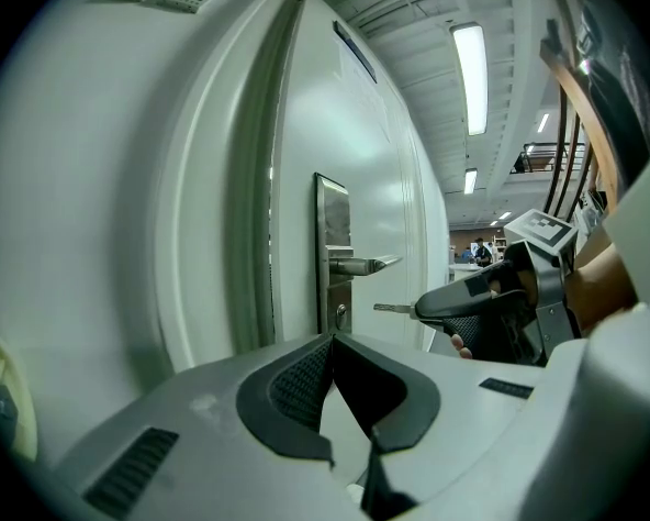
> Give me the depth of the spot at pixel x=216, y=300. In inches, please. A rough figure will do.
Roughly 5 inches.
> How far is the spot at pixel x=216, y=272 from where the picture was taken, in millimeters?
Roughly 137 millimeters.
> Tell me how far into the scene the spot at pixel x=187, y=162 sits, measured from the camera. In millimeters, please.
Roughly 110 millimeters.
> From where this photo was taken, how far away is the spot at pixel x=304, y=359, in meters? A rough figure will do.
Roughly 0.08 meters.
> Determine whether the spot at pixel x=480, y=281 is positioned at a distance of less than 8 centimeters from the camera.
No.
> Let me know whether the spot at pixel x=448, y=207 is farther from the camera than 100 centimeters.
Yes.
